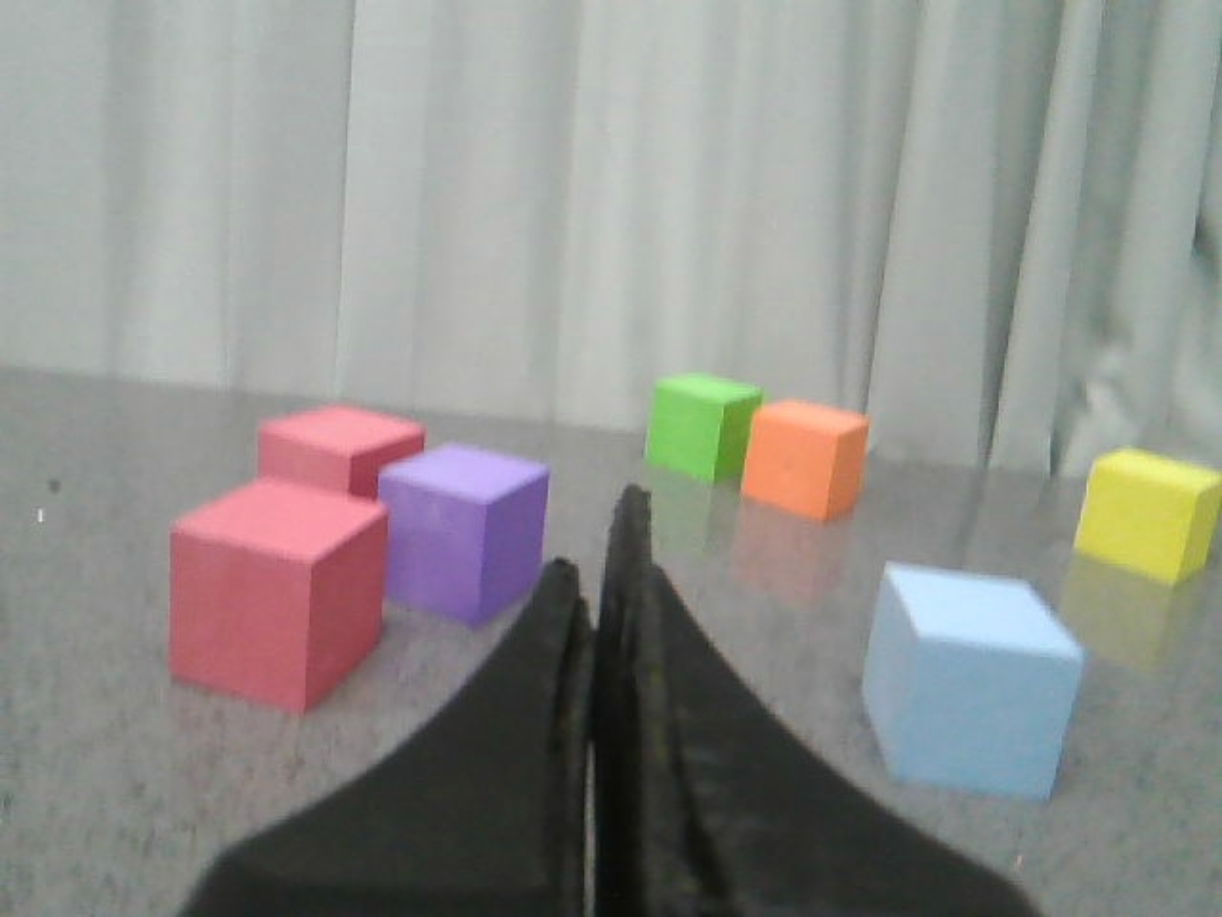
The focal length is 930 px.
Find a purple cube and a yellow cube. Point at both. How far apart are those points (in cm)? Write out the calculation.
Purple cube: pixel (468, 507), depth ~ 41.8 cm
Yellow cube: pixel (1148, 520), depth ~ 58.1 cm
Gap in the image plane ~ 39.4 cm
Depth gap = 58.1 - 41.8 = 16.3 cm
Straight-line distance = sqrt(gap in the image plane**2 + depth gap**2) = sqrt(39.4**2 + 16.3**2) = 42.6 cm
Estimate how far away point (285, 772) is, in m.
0.317
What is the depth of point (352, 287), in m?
0.765
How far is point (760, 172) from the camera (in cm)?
74.2
